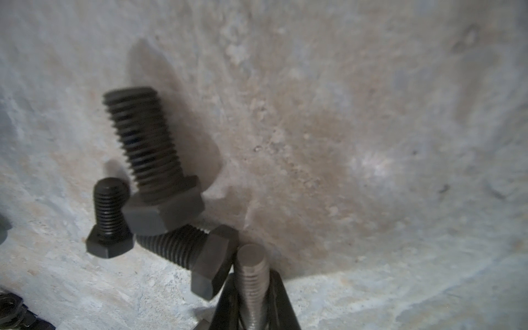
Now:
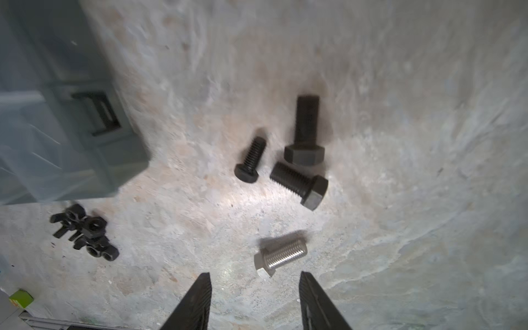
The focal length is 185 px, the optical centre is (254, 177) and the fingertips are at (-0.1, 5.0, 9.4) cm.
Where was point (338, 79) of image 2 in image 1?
[184, 43]
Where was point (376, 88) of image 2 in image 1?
[263, 44]
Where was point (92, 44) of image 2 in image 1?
out of view
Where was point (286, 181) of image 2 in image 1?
[163, 248]
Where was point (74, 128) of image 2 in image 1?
out of view
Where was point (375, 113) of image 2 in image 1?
[279, 99]
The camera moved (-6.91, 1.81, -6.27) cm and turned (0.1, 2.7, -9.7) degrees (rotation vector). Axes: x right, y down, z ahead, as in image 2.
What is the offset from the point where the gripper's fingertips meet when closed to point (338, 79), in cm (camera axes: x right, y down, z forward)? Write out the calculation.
Same point in image 1: (184, 43)
Lens distortion: small
With the camera's turn undone = (184, 43) rotated by (-0.1, -2.7, 9.7) degrees = (198, 31)
Parallax in x = 198 - 338 = -140 px
Pixels from centre = 198 - 254 = -56 px
Depth = (focal length × move right - pixels from centre × move ahead) / parallax = (185 × (-6.91) - (-56) × (-6.27)) / (-140) = (-1278.35 - 351.12) / (-140) = -1629.47 / (-140) = 11.6 cm
Right of the camera ≈ 5.3 cm
Down from the camera ≈ -5.8 cm
Offset = (right, down, depth) - fingertips = (5.3, -5.8, 11.6) - (-0.1, 5.0, 9.4) = (5.4, -10.8, 2.2) cm
Between the fingers? no
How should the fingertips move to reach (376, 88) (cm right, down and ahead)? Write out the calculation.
Same point in image 1: (263, 44)
Lens distortion: small
With the camera's turn undone = (263, 44) rotated by (-0.1, -2.7, 9.7) degrees = (276, 48)
Parallax in x = 276 - 376 = -100 px
Pixels from centre = 276 - 254 = 22 px
Depth = (focal length × move right - pixels from centre × move ahead) / parallax = (185 × (-6.91) - 22 × (-6.27)) / (-100) = (-1278.35 - (-137.94)) / (-100) = -1140.41 / (-100) = 11.4 cm
Right of the camera ≈ 7.6 cm
Down from the camera ≈ -5.2 cm
Offset = (right, down, depth) - fingertips = (7.6, -5.2, 11.4) - (-0.1, 5.0, 9.4) = (7.7, -10.2, 2.0) cm
Between the fingers? no
